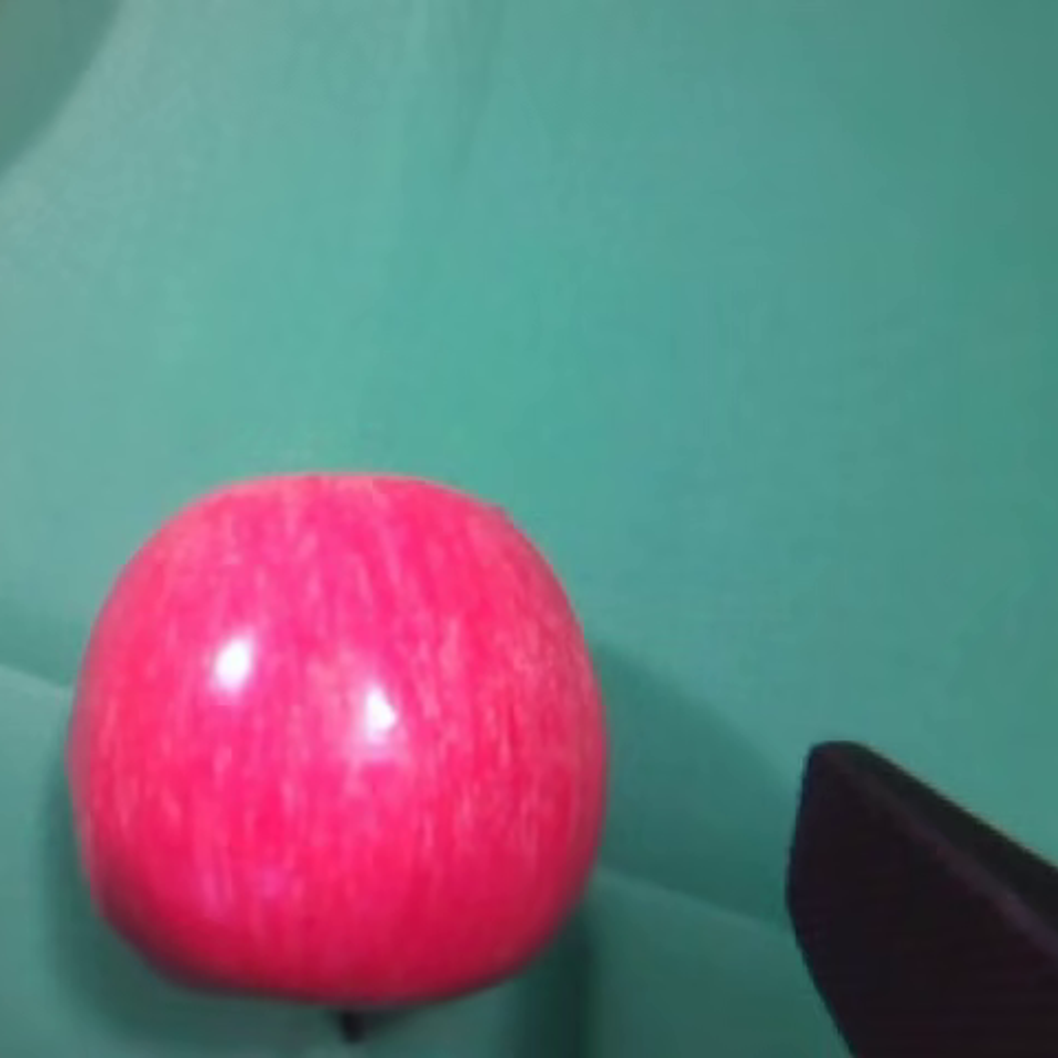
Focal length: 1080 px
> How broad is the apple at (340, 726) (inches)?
approx. 3 inches
